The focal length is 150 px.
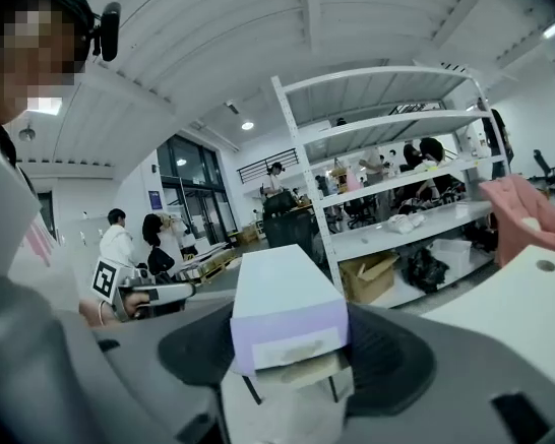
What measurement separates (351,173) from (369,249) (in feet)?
1.70

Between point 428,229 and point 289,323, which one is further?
point 428,229

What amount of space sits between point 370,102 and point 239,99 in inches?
194.49

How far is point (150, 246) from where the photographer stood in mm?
2478

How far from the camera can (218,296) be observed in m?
1.93

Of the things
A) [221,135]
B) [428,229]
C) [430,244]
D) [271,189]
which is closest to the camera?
[428,229]

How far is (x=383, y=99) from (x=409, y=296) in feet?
5.90

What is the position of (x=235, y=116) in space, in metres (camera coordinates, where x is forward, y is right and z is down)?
(5.140, -1.668, -4.025)

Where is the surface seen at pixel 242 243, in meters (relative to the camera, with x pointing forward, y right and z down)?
(5.477, -1.281, 0.771)

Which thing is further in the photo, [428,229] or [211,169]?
[211,169]

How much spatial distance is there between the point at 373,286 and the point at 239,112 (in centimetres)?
631.0

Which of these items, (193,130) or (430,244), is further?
(193,130)

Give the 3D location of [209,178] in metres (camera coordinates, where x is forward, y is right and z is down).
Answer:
(5.759, -2.692, -1.731)

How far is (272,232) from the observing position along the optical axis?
4.874ft

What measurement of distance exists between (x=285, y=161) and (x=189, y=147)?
13.347 ft

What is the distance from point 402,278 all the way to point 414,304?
0.24 meters

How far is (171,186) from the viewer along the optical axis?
3.97 meters

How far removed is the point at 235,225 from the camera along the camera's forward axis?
250.29 inches

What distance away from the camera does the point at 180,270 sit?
248.4 cm

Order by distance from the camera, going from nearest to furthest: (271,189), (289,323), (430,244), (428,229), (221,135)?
(289,323) → (428,229) → (430,244) → (271,189) → (221,135)

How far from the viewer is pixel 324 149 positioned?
1.16 meters

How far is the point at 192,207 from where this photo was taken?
4558 millimetres

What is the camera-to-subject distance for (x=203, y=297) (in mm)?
2008
